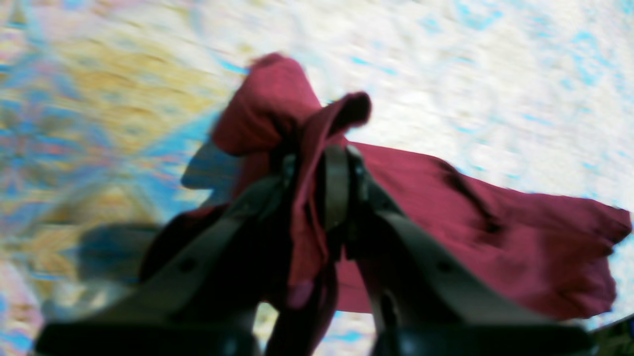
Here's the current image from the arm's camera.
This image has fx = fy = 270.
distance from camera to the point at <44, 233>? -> Around 6.8 in.
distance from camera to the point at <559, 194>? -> Around 14.6 in.
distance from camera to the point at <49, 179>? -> Around 6.9 in.
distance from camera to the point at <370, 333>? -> Around 9.9 in.
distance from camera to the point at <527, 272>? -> Around 11.4 in.
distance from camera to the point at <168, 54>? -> Around 8.1 in.
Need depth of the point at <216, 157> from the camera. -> Around 8.4 in.
